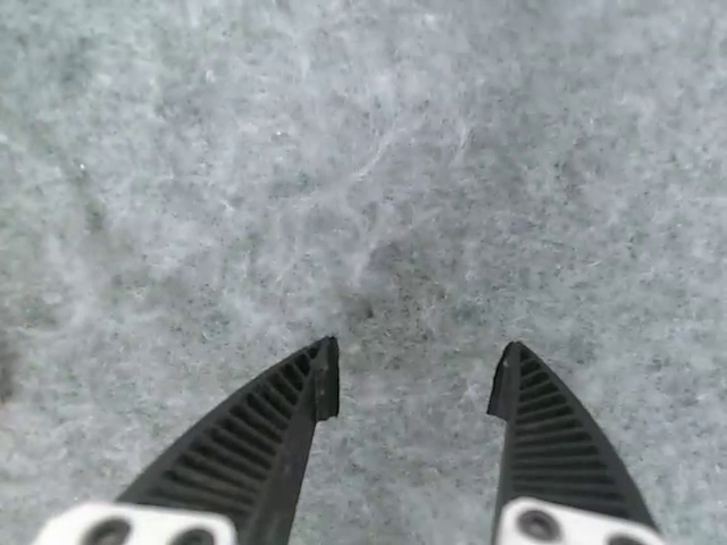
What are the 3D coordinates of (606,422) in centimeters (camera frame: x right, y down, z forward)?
(7.5, 4.7, 15.7)

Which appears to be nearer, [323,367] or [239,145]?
[323,367]

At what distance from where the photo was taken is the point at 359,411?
152 millimetres

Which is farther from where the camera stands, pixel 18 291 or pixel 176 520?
pixel 18 291

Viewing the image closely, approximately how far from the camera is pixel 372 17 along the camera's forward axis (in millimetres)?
150

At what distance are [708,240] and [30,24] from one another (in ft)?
0.686

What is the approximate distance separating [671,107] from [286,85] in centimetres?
11.5

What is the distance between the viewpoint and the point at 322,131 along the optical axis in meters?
0.150

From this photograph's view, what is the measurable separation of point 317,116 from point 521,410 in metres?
0.097

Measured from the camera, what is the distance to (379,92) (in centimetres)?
15.0

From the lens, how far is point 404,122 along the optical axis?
15.1 cm

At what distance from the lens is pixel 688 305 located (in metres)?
0.157

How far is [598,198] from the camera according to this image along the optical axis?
0.156 m

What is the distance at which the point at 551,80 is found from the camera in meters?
0.153

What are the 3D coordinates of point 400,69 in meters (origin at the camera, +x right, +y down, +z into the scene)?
(0.012, -0.057, 0.151)

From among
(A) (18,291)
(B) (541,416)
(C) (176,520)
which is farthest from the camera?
(A) (18,291)

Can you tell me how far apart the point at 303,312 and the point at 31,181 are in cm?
8.6

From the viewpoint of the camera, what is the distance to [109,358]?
0.489ft

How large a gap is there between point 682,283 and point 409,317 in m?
0.084

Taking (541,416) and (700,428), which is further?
(700,428)

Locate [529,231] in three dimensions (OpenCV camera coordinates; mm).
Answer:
(51, -11, 155)

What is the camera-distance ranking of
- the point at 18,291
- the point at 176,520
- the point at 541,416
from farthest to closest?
the point at 18,291
the point at 541,416
the point at 176,520
